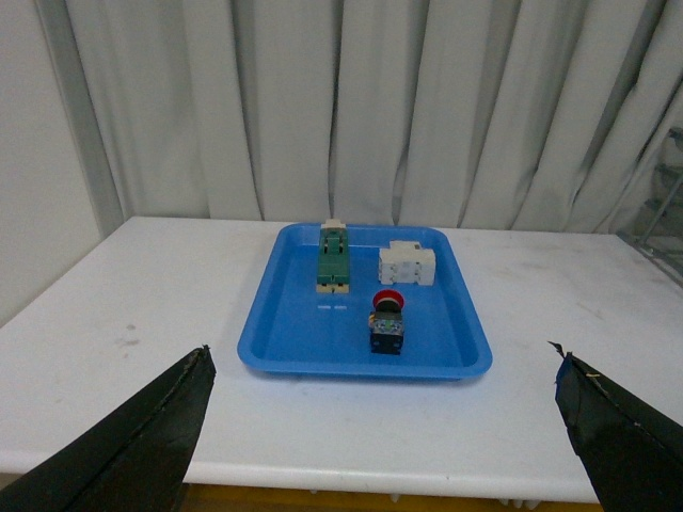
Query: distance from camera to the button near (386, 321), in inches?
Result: The distance from the camera to the button near (386, 321) is 18.5 inches.
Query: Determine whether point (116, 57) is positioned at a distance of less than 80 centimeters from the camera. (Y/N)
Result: Y
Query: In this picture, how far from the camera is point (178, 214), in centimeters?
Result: The range from the camera to point (178, 214) is 75.5 centimeters.
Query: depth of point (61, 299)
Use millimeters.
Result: Point (61, 299) lies at roughly 553 millimeters from the camera.
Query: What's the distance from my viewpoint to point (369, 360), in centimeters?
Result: Along the camera's viewing axis, point (369, 360) is 46.5 centimeters out.
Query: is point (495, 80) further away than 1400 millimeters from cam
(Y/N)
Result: N
